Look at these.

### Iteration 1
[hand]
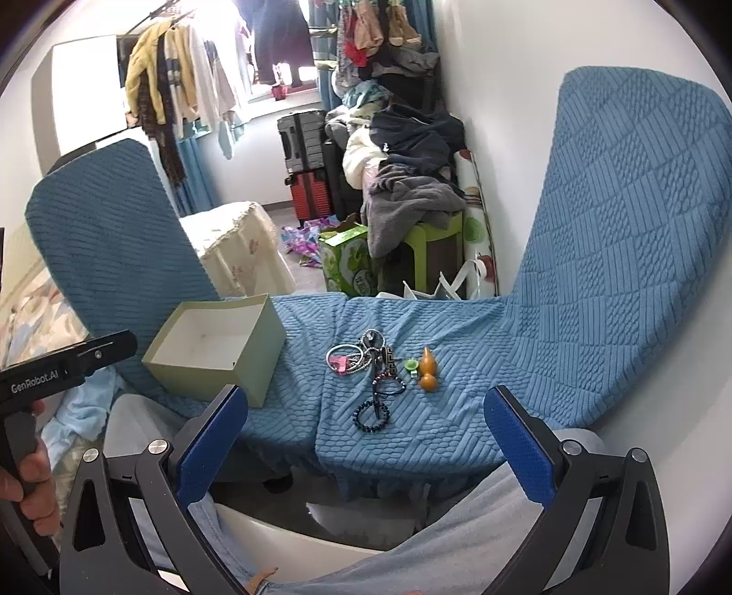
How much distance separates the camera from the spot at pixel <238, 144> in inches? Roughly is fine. 81 inches
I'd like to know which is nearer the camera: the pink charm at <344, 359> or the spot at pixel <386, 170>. The pink charm at <344, 359>
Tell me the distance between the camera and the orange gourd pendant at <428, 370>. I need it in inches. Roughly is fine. 18 inches

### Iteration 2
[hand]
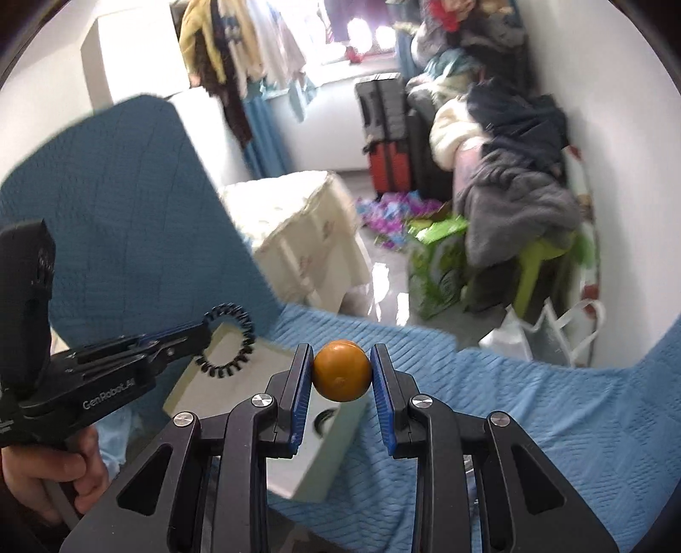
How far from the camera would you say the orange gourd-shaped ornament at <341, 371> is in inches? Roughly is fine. 4 inches

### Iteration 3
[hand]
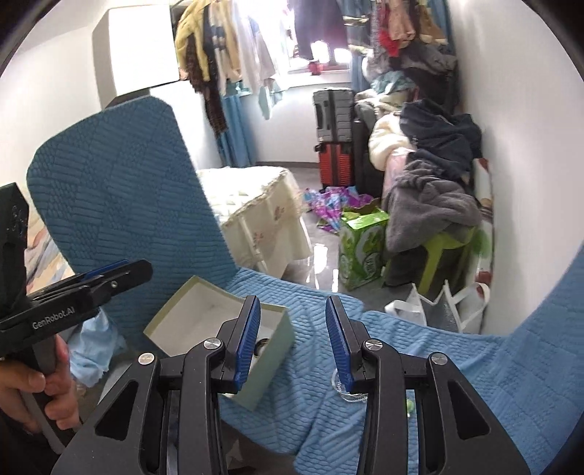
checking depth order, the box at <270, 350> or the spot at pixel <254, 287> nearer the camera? The box at <270, 350>

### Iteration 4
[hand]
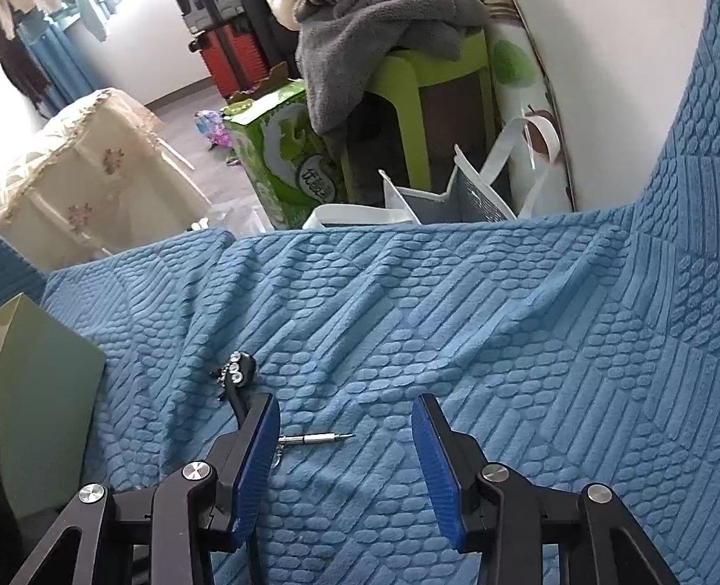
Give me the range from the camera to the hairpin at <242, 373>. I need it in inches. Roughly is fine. 9 inches
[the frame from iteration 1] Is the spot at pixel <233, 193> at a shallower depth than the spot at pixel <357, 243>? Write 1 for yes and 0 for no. 0
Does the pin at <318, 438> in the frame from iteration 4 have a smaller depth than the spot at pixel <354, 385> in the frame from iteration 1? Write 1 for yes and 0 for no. 1
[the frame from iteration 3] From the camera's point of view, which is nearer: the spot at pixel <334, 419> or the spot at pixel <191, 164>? The spot at pixel <334, 419>
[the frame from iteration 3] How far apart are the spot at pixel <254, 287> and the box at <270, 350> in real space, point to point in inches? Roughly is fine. 10 inches
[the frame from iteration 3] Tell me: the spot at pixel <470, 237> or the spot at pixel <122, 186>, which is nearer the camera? The spot at pixel <122, 186>
